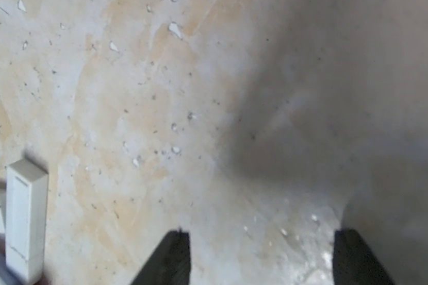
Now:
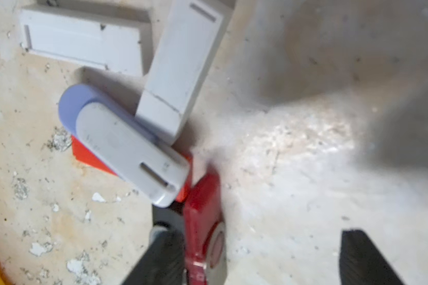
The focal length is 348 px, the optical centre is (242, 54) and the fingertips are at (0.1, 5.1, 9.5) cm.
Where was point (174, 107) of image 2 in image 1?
[22, 255]
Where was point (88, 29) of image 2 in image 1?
out of view
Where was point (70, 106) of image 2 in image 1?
out of view
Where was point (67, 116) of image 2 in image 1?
out of view
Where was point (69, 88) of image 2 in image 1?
out of view
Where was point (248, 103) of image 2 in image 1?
[71, 245]
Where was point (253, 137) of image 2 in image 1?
[79, 273]
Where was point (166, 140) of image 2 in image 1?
[23, 283]
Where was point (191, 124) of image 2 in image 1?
[46, 266]
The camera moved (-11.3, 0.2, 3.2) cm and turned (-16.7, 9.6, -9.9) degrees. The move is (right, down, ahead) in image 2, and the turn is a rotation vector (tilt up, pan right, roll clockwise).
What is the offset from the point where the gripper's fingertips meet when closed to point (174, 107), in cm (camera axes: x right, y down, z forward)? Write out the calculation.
In image 1: (22, 255)
Lens distortion: small
Corrected for the turn = (22, 255) rotated by (16.7, -9.6, 9.9) degrees = (-65, 109)
Shift in x = -65 − 174 = -239 px
Pixels from centre = -65 − 242 = -307 px
Depth = (focal length × move right − pixels from centre × move ahead) ÷ shift = (348 × (-11.3) − (-307) × 3.2) ÷ (-239) = (-3932.4 − (-982.4)) ÷ (-239) = -2950 ÷ (-239) = 12.3 cm
Right of the camera = (x − centre x) × depth ÷ focal length = (174 − 242) × 12.3 ÷ 348 = -2.4 cm
Down from the camera = (y − centre y) × depth ÷ focal length = (107 − 54) × 12.3 ÷ 348 = 1.9 cm
From the fingertips = (right, down, depth) − fingertips = (-2.4, 1.9, 12.3) − (0.1, 5.1, 9.5) = (-2.5, -3.2, 2.8) cm
Between the fingers? no
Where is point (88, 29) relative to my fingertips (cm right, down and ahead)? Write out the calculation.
In image 1: out of view, so can't triangulate
Estimated depth ≈ 12.6 cm
Right of the camera = (x − centre x) × depth ÷ focal length = (88 − 242) × 12.6 ÷ 348 = -5.6 cm
Down from the camera = (y − centre y) × depth ÷ focal length = (29 − 54) × 12.6 ÷ 348 = -0.9 cm
From the fingertips = (right, down, depth) − fingertips = (-5.6, -0.9, 12.6) − (0.1, 5.1, 9.5) = (-5.7, -6.0, 3.1) cm
Between the fingers? no
